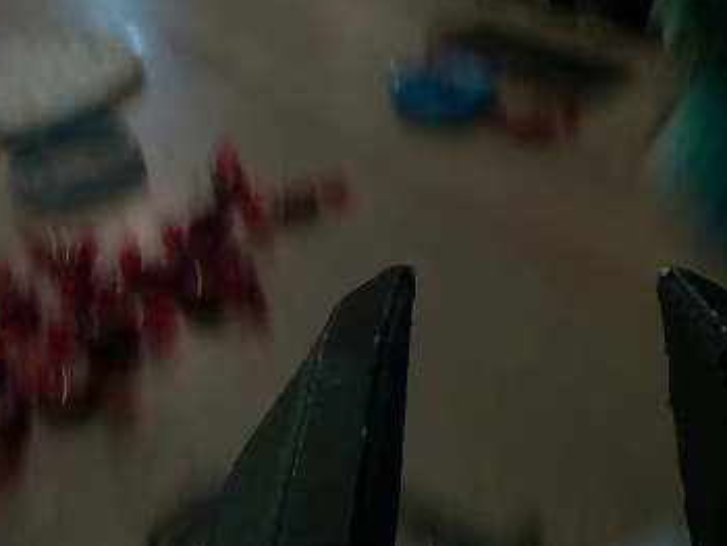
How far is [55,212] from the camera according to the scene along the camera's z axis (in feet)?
1.65

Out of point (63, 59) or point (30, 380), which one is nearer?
point (30, 380)

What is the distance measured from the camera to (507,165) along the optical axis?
0.48 m

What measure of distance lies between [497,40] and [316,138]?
0.583 feet

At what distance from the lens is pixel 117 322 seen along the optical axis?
1.290 feet

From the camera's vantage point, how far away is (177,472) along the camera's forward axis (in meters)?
0.33

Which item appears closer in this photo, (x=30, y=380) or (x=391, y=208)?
(x=30, y=380)

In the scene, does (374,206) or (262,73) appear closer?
(374,206)

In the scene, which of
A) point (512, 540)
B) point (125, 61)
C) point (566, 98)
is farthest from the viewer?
point (125, 61)

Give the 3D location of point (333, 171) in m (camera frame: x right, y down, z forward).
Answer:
(-0.017, -0.061, 0.500)

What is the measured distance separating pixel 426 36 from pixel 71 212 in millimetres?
309

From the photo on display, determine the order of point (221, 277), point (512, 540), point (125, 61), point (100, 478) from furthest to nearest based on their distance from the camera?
point (125, 61)
point (221, 277)
point (100, 478)
point (512, 540)

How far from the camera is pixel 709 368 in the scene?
0.09m

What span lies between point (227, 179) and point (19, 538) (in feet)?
0.76

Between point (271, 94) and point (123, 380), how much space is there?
288 millimetres

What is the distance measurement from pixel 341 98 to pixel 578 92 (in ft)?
0.54

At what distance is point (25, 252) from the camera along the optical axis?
1.547 feet

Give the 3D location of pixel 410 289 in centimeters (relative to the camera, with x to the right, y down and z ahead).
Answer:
(0.6, 0.2, 10.7)

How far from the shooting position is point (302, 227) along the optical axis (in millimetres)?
454

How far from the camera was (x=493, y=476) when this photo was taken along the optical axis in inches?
11.83

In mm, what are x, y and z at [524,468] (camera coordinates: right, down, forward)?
(58, 70, 300)

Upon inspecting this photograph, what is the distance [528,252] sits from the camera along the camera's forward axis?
1.331 ft

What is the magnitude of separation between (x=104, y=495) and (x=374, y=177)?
0.23m
